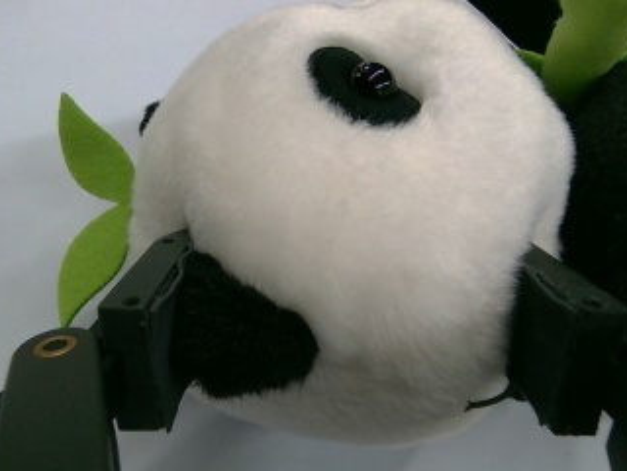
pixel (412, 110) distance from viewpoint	8 centimeters
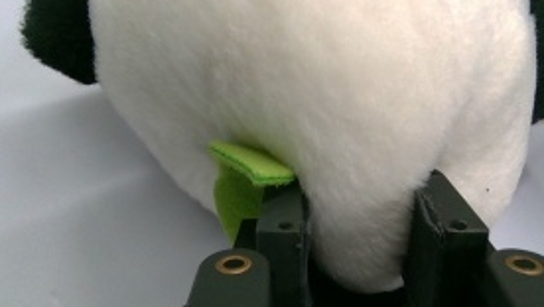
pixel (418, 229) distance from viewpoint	8 centimeters
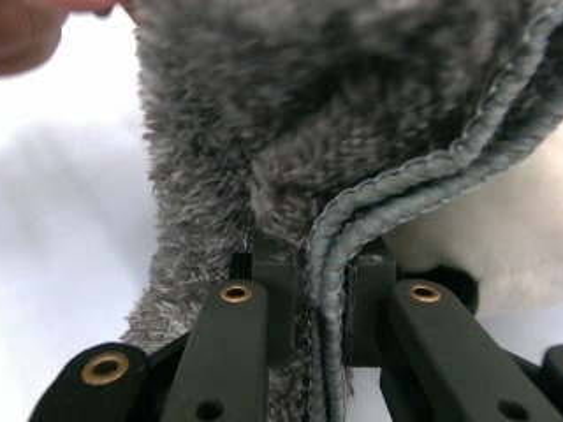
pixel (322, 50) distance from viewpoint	8 centimeters
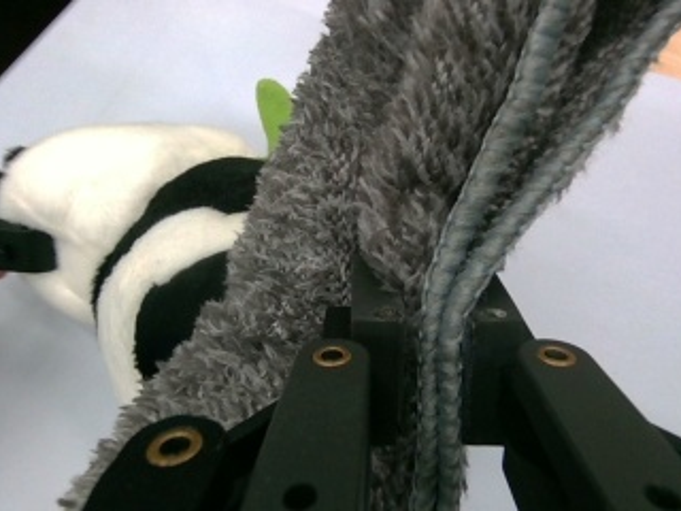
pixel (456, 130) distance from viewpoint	8 centimeters
